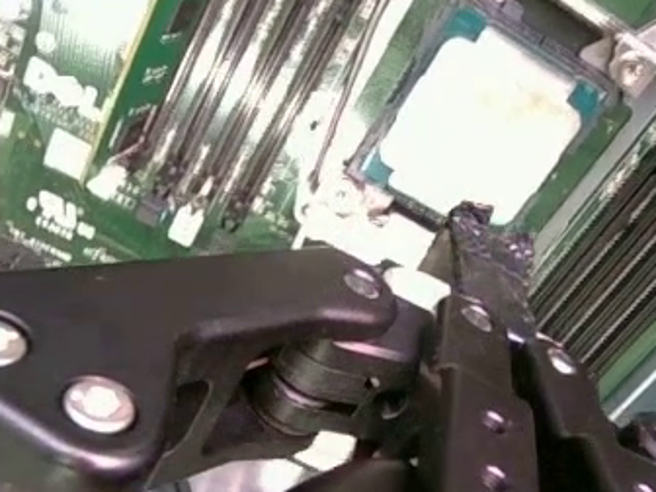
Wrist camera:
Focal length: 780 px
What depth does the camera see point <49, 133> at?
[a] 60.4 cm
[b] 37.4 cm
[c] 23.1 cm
c
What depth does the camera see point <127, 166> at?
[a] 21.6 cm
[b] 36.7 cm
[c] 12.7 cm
a
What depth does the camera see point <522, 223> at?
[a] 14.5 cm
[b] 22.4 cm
b
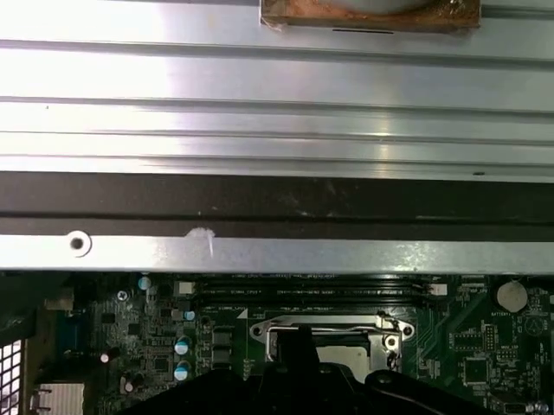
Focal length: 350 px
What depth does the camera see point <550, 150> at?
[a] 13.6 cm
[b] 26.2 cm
b
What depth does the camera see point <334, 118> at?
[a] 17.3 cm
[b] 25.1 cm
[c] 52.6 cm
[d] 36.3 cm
b
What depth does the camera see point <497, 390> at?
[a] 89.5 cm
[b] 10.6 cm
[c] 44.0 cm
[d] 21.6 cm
d
